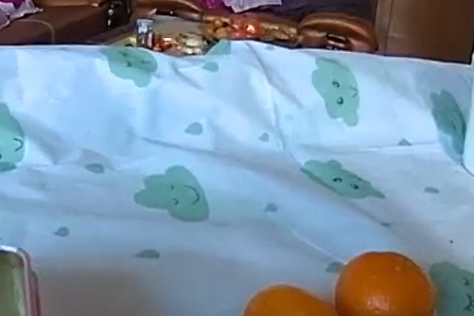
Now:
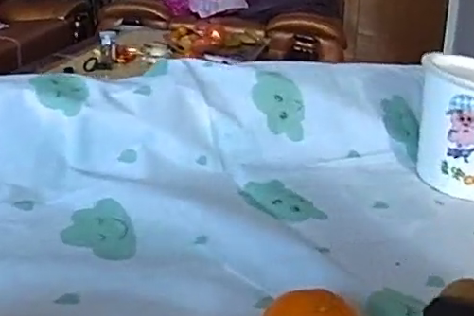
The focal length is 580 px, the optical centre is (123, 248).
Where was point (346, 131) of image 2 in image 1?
[398, 120]
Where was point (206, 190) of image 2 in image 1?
[270, 165]
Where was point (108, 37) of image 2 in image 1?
[145, 25]
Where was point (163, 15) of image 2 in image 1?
[196, 7]
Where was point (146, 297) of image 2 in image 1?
[223, 256]
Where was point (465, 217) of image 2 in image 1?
out of view
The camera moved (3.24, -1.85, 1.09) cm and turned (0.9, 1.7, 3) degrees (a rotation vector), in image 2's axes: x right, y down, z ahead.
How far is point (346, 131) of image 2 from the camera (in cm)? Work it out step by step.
In image 1: (398, 120)
Lens distortion: too large to triangulate
Depth by eye: about 45.3 cm
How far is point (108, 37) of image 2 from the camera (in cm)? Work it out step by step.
In image 1: (145, 25)
Lens distortion: too large to triangulate
Depth by eye: about 200.1 cm
